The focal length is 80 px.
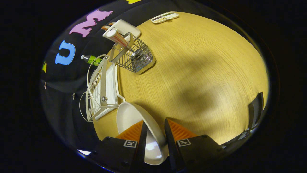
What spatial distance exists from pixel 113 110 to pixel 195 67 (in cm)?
30.0

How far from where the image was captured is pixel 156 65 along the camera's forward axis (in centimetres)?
19.0

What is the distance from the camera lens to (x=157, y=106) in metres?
0.167

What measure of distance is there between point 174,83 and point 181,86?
0.016 meters

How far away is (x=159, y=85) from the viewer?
174 millimetres

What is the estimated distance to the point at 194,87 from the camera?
0.425 feet

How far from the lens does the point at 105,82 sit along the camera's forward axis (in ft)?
0.682

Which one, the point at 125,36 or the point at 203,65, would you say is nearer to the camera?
the point at 203,65

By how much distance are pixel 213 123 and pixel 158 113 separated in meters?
0.116

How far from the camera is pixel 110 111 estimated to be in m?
0.267

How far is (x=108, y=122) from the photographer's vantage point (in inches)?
10.82

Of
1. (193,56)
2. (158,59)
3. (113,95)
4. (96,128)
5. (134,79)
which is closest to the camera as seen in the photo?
(193,56)

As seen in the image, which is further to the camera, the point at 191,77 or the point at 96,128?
the point at 96,128

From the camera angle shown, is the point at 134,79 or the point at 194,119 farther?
the point at 134,79

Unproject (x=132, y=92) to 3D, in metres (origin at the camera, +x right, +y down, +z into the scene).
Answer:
(-0.068, 0.012, 0.222)

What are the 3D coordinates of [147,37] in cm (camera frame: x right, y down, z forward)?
(-3.1, -23.4, 24.5)

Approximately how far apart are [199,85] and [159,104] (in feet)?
0.301

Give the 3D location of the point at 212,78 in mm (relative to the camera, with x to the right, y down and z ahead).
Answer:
(102, -24, 114)

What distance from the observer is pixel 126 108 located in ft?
0.637

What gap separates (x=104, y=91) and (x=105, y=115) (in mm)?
194

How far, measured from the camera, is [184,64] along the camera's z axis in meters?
0.148

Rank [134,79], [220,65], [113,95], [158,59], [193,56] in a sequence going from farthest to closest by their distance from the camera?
1. [113,95]
2. [134,79]
3. [158,59]
4. [193,56]
5. [220,65]

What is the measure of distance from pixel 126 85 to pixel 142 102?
0.311 ft
